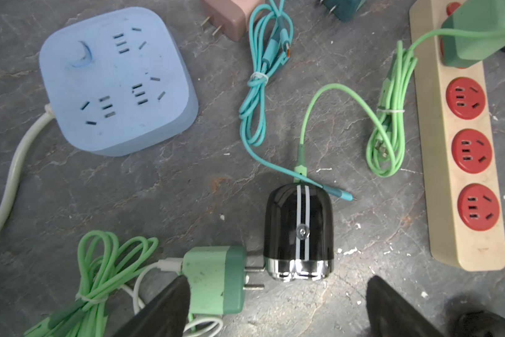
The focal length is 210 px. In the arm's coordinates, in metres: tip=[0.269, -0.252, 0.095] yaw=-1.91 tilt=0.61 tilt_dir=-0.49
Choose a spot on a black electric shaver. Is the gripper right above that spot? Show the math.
Black electric shaver: at (298, 230)
Spot straight below the gripper: (270, 248)
Error right in the picture ≈ 0.020 m
Error up in the picture ≈ 0.012 m
Picture right, in the arm's axes = (cos(yaw), sin(yaw)) = (cos(-1.91), sin(-1.91)) = (-0.333, -0.943)
Picture up, in the arm's axes = (-sin(yaw), cos(yaw)) = (0.943, -0.333)
Move = error right × picture right + error up × picture up = 0.020 × (-0.333, -0.943) + 0.012 × (0.943, -0.333) = (0.005, -0.023) m
Target = tip + move = (0.269, -0.252) + (0.005, -0.023) = (0.274, -0.275) m
Length of the move = √(0.005² + (-0.023)²) = 0.024 m
Lined up (within 0.02 m)? 0.024 ≥ 0.02, so no
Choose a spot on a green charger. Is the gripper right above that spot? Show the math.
Green charger: at (484, 27)
Spot straight below the gripper: (270, 248)
Error right in the picture ≈ 0.154 m
Error up in the picture ≈ 0.151 m
Picture right, in the arm's axes = (cos(yaw), sin(yaw)) = (cos(-1.91), sin(-1.91)) = (-0.333, -0.943)
Picture up, in the arm's axes = (-sin(yaw), cos(yaw)) = (0.943, -0.333)
Move = error right × picture right + error up × picture up = 0.154 × (-0.333, -0.943) + 0.151 × (0.943, -0.333) = (0.091, -0.196) m
Target = tip + move = (0.269, -0.252) + (0.091, -0.196) = (0.360, -0.448) m
Length of the move = √(0.091² + (-0.196)²) = 0.216 m
Lined up (within 0.02 m)? 0.216 ≥ 0.02, so no
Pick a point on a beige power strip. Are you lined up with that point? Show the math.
Beige power strip: at (437, 177)
Spot straight below the gripper: (270, 248)
Error right in the picture ≈ 0.152 m
Error up in the picture ≈ 0.052 m
Picture right, in the arm's axes = (cos(yaw), sin(yaw)) = (cos(-1.91), sin(-1.91)) = (-0.333, -0.943)
Picture up, in the arm's axes = (-sin(yaw), cos(yaw)) = (0.943, -0.333)
Move = error right × picture right + error up × picture up = 0.152 × (-0.333, -0.943) + 0.052 × (0.943, -0.333) = (-0.002, -0.161) m
Target = tip + move = (0.269, -0.252) + (-0.002, -0.161) = (0.267, -0.413) m
Length of the move = √((-0.002)² + (-0.161)²) = 0.161 m
Lined up (within 0.02 m)? 0.161 ≥ 0.02, so no
